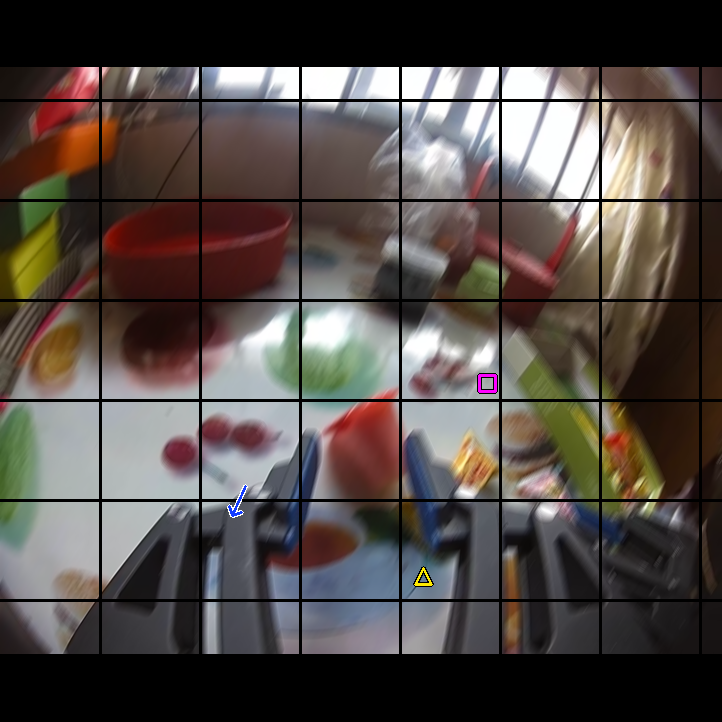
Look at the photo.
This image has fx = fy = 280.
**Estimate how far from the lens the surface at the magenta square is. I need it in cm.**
~23.8 cm

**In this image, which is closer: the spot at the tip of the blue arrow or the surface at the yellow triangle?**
The spot at the tip of the blue arrow

